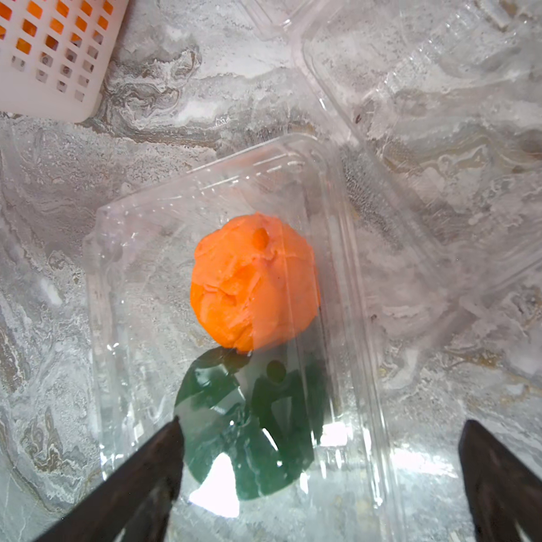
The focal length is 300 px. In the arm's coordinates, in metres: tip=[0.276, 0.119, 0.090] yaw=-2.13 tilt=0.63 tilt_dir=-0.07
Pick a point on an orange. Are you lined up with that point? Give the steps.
Orange: pixel (254, 292)
Going straight down, the gripper lands at: (365, 375)
Error right in the image ~ -0.039 m
Error up in the image ~ 0.043 m
Image right, in the arm's axes = (cos(yaw), sin(yaw)) = (cos(-2.13), sin(-2.13)) = (-0.531, -0.848)
Image up, in the arm's axes = (-sin(yaw), cos(yaw)) = (0.848, -0.531)
Move = error right * image right + error up * image up = -0.039 * (-0.531, -0.848) + 0.043 * (0.848, -0.531) = (0.057, 0.010) m
Goal = tip + move = (0.276, 0.119) + (0.057, 0.010) = (0.333, 0.129) m
Distance to move = sqrt(0.057**2 + 0.010**2) = 0.058 m
Lined up (within 0.02 m)? 0.058 >= 0.02, so no
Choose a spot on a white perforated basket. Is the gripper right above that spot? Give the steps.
White perforated basket: pixel (7, 55)
Going straight down, the gripper lands at: (365, 375)
Error right in the image ~ -0.200 m
Error up in the image ~ 0.172 m
Image right, in the arm's axes = (cos(yaw), sin(yaw)) = (cos(-2.13), sin(-2.13)) = (-0.531, -0.848)
Image up, in the arm's axes = (-sin(yaw), cos(yaw)) = (0.848, -0.531)
Move = error right * image right + error up * image up = -0.200 * (-0.531, -0.848) + 0.172 * (0.848, -0.531) = (0.252, 0.078) m
Goal = tip + move = (0.276, 0.119) + (0.252, 0.078) = (0.528, 0.197) m
Distance to move = sqrt(0.252**2 + 0.078**2) = 0.264 m
Lined up (within 0.02 m)? 0.264 >= 0.02, so no
